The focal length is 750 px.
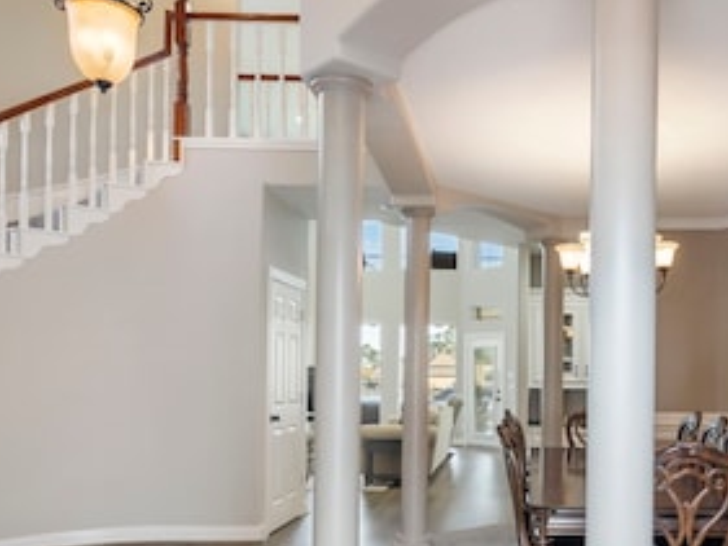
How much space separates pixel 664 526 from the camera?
2473mm

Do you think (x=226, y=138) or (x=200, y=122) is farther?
(x=200, y=122)

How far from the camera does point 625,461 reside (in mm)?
1886

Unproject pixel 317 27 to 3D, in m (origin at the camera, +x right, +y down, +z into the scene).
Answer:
(-0.14, -0.92, 3.15)

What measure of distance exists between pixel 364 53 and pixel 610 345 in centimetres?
168

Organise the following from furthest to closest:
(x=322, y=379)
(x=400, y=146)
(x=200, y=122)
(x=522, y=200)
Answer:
1. (x=200, y=122)
2. (x=522, y=200)
3. (x=400, y=146)
4. (x=322, y=379)

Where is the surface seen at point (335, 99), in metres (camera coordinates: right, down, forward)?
(-0.08, -0.69, 3.29)

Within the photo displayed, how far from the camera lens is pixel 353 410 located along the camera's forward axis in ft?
10.3

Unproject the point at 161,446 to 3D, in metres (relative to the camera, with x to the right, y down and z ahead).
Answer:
(-1.44, 1.31, 5.88)

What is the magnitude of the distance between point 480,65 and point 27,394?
398cm

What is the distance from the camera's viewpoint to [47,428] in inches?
225

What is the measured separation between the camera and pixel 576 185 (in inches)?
204

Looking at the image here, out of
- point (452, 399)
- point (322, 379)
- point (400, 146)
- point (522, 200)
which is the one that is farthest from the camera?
point (452, 399)

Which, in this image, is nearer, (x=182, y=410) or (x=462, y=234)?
(x=182, y=410)

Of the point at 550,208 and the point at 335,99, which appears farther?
the point at 550,208

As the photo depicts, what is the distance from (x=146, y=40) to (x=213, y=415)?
12.1 ft

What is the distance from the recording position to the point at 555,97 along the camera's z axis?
362cm

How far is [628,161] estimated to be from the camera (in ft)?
6.57

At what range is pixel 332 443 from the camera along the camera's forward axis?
122 inches

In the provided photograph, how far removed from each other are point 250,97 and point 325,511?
4741 millimetres

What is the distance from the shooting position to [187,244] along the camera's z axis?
19.9ft

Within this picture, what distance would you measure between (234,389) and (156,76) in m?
2.45

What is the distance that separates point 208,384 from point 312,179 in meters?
1.71
